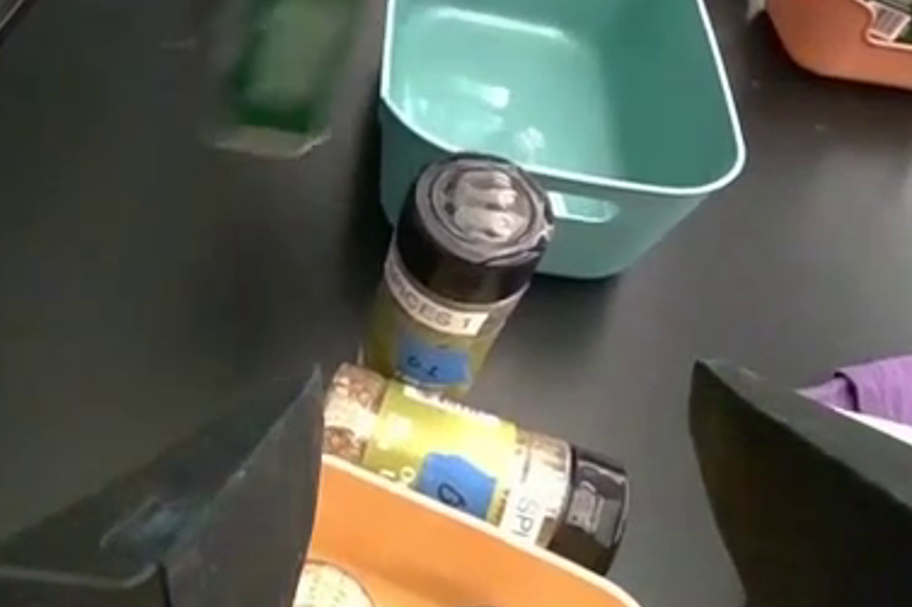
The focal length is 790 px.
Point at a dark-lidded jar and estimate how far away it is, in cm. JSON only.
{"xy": [472, 223], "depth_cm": 22.7}
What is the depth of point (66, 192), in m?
0.331
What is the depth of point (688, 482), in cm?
31.2
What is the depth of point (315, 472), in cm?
10.1
